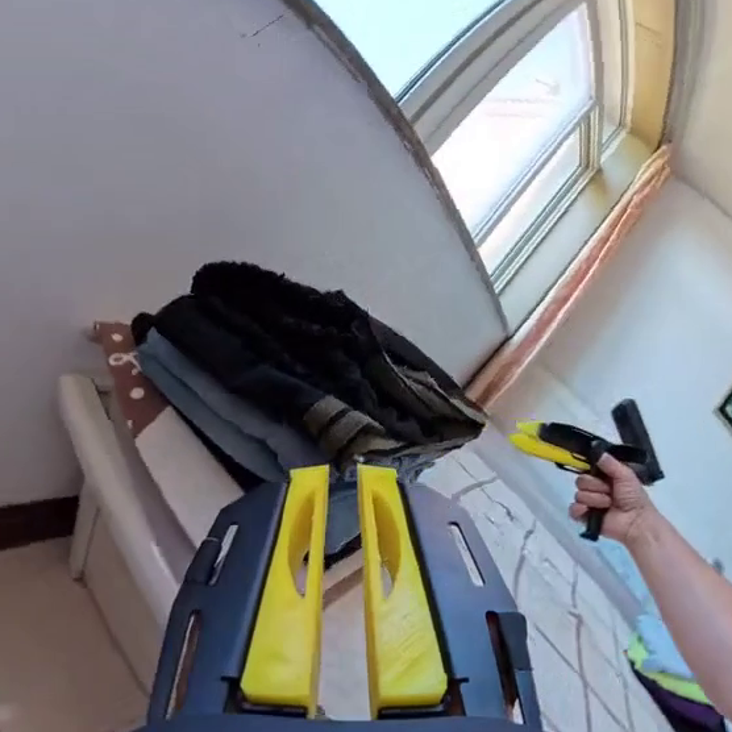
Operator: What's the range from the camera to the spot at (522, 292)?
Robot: approximately 2.60m
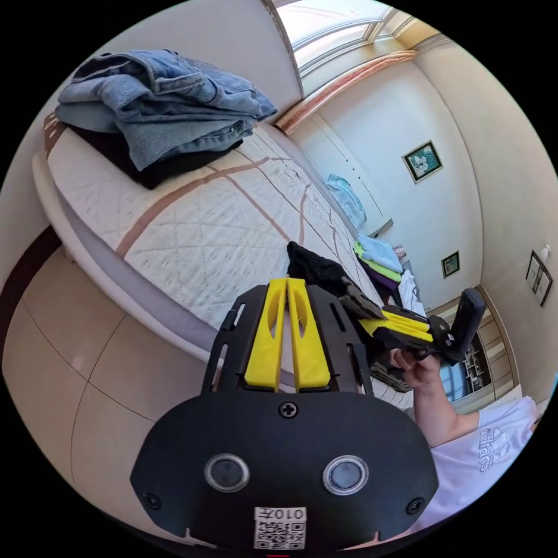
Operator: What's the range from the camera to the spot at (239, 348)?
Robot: approximately 0.07m
